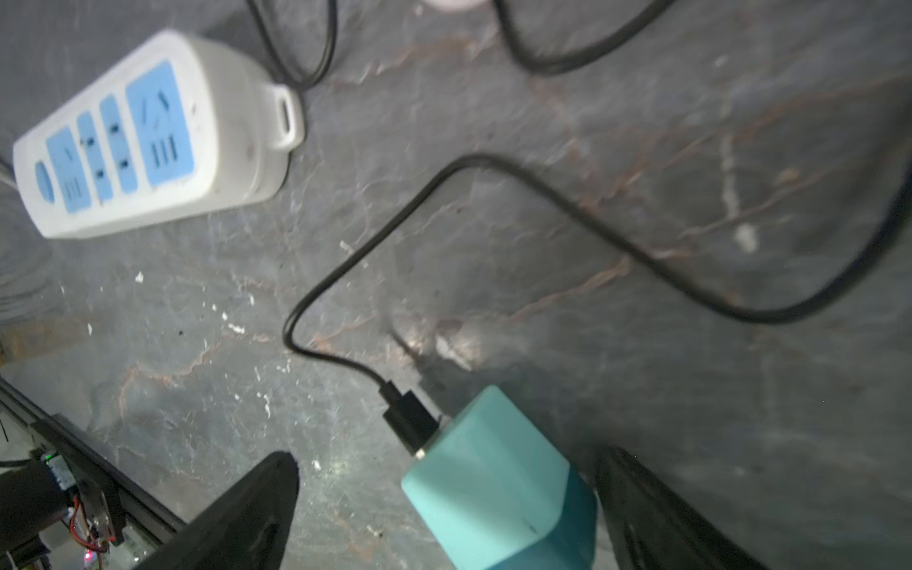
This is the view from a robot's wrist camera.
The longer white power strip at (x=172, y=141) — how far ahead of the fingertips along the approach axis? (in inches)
2.3 in more.
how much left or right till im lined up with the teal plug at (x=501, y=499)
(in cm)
Roughly 1.4 cm to the right for the teal plug at (x=501, y=499).
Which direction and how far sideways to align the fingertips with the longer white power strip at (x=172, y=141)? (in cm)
For the longer white power strip at (x=172, y=141): 9.7 cm to the left.
